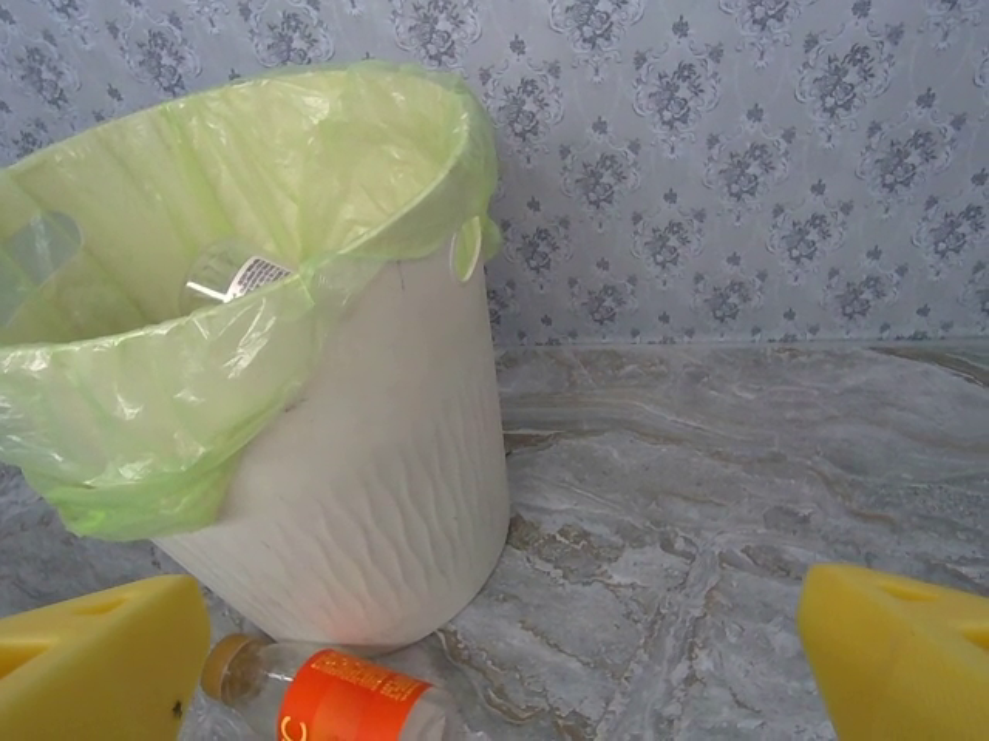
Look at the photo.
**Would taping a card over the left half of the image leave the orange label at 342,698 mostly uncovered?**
no

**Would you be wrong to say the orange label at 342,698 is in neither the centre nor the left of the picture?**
yes

